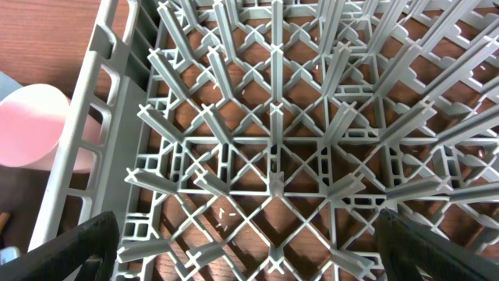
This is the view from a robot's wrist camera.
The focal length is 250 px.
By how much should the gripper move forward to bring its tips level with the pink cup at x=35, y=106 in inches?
5.5 inches forward.
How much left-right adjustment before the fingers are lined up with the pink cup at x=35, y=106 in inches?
Around 7.4 inches left.
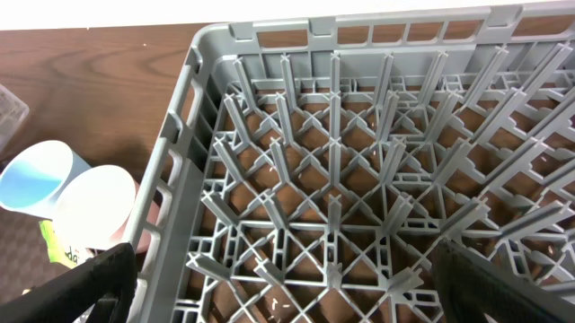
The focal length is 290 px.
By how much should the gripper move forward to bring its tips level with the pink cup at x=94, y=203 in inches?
5.9 inches forward.
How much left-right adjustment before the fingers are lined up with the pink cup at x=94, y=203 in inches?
Around 6.8 inches left.
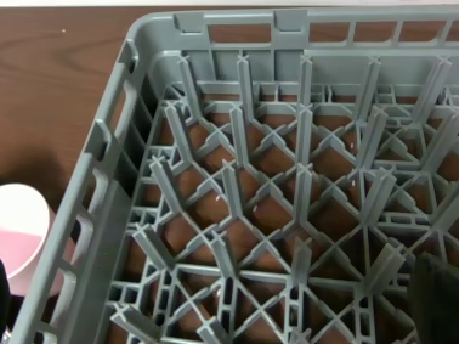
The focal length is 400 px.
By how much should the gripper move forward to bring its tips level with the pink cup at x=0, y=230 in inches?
6.6 inches forward.
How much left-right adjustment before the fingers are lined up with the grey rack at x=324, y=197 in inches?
Around 3.8 inches right.
